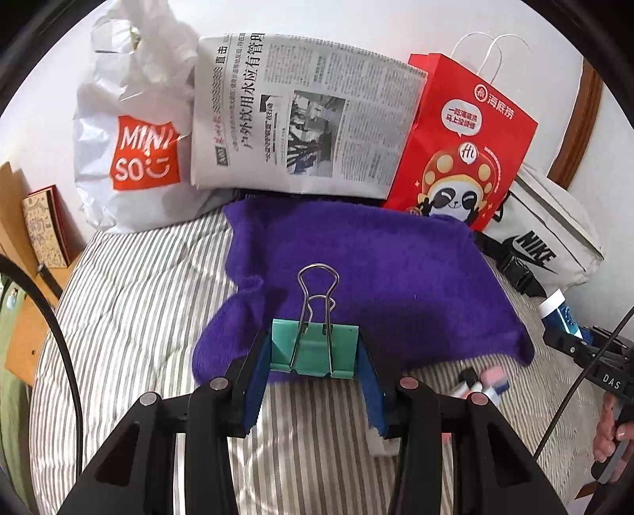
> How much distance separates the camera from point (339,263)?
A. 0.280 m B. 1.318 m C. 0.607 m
A.
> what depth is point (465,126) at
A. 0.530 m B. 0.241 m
B.
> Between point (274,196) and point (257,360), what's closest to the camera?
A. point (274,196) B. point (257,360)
B.
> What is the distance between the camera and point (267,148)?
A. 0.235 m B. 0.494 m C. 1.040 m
A.
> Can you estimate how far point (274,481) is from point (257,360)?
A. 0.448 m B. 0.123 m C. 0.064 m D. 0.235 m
B.
